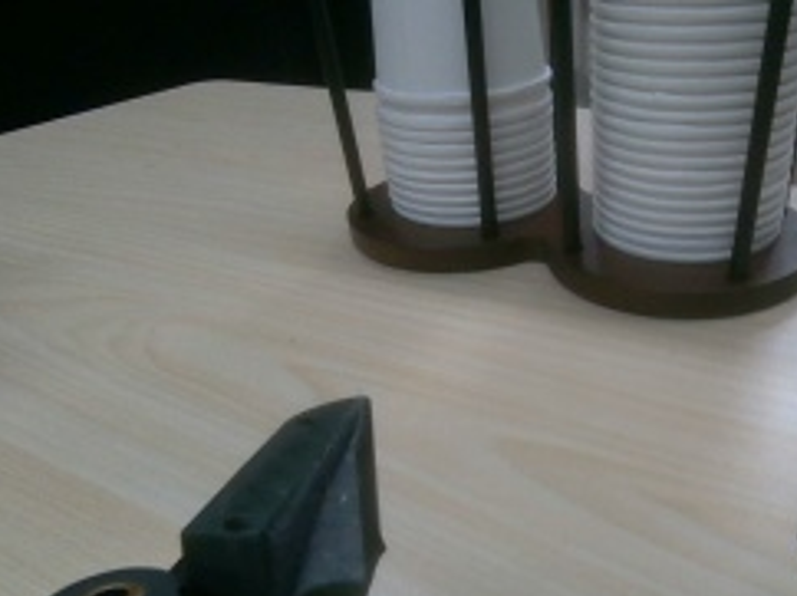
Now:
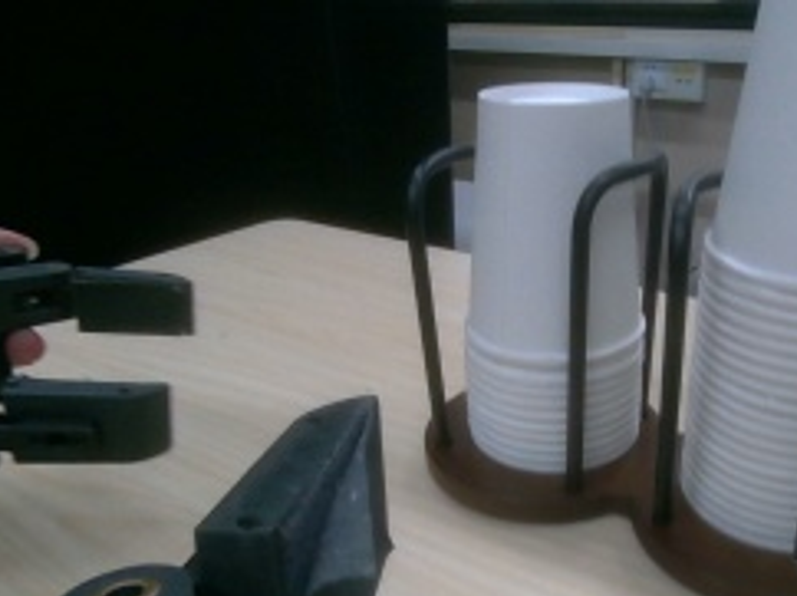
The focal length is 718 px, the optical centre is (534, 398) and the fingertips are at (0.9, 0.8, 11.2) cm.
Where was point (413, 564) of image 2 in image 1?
[338, 309]
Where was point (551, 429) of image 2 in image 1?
[462, 178]
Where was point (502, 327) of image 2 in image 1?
[404, 71]
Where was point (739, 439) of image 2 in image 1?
[636, 146]
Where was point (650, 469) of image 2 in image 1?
[558, 211]
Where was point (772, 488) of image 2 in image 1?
[671, 194]
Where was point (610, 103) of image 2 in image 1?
out of view
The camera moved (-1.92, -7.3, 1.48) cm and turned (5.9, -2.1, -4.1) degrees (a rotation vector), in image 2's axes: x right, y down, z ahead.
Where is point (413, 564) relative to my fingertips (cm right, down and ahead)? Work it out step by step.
Match in image 1: (338, 309)
Lens distortion: small
Corrected for the turn = (338, 309) rotated by (-5.9, 2.1, 4.1) degrees = (372, 371)
Disparity in y = 371 - 564 = -193 px
Pixels from centre = 371 - 398 = -27 px
Depth = (focal length · move down - pixels from centre · move ahead) / disparity = (718 · (-7.3) - (-27) · 1.48) / (-193) = (-5241.4 - (-39.96)) / (-193) = -5201.44 / (-193) = 27.0 cm
Right of the camera = (x - centre x) · depth / focal length = (413 - 534) · 27.0 / 718 = -4.6 cm
Down from the camera = (y - centre y) · depth / focal length = (564 - 398) · 27.0 / 718 = 6.2 cm
From the fingertips = (right, down, depth) - fingertips = (-4.6, 6.2, 27.0) - (0.9, 0.8, 11.2) = (-5.5, 5.4, 15.8) cm
Would closing now pinch that exact spot? no
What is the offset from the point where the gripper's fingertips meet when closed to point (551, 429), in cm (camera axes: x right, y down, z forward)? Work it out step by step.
Match in image 1: (462, 178)
Lens distortion: small
Corrected for the turn = (462, 178) rotated by (-5.9, 2.1, 4.1) degrees = (503, 254)
Disparity in y = 254 - 429 = -175 px
Pixels from centre = 254 - 398 = -144 px
Depth = (focal length · move down - pixels from centre · move ahead) / disparity = (718 · (-7.3) - (-144) · 1.48) / (-175) = (-5241.4 - (-213.12)) / (-175) = -5028.28 / (-175) = 28.7 cm
Right of the camera = (x - centre x) · depth / focal length = (551 - 534) · 28.7 / 718 = 0.7 cm
Down from the camera = (y - centre y) · depth / focal length = (429 - 398) · 28.7 / 718 = 1.2 cm
From the fingertips = (right, down, depth) - fingertips = (0.7, 1.2, 28.7) - (0.9, 0.8, 11.2) = (-0.2, 0.4, 17.5) cm
Would closing now pinch that exact spot? no
